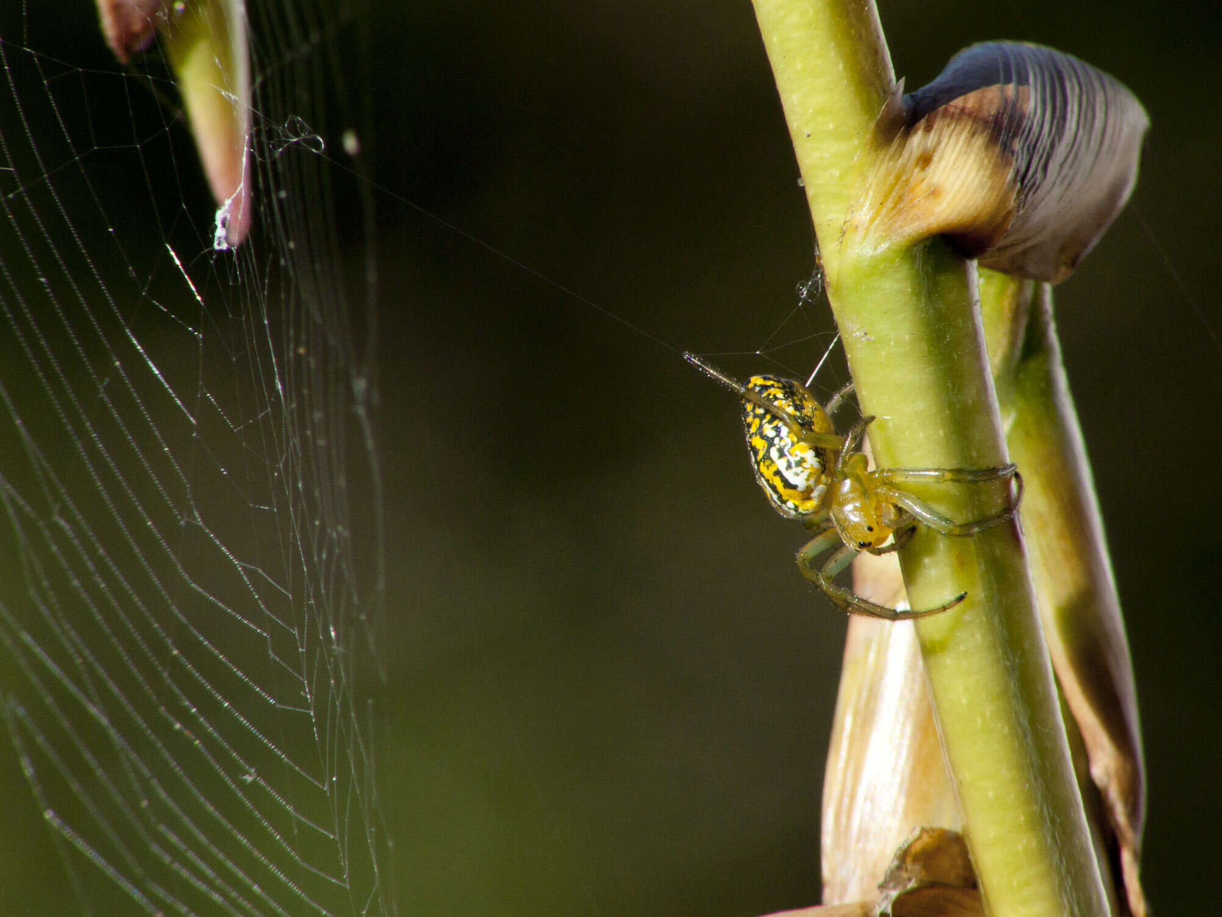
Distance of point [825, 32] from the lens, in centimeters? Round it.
3 centimeters
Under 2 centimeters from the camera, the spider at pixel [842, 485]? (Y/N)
N
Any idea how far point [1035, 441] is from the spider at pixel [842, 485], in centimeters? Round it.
1 centimeter
